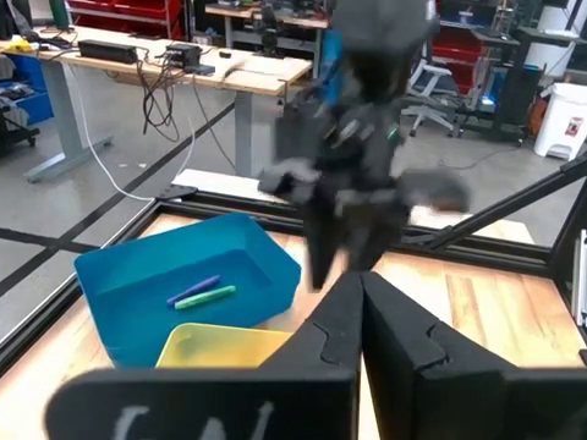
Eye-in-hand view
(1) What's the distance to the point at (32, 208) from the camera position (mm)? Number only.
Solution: 2371
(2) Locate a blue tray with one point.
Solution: (133, 293)
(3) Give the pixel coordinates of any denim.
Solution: denim not visible
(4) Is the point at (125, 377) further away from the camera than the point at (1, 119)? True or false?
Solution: false
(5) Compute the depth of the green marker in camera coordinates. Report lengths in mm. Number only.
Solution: 578
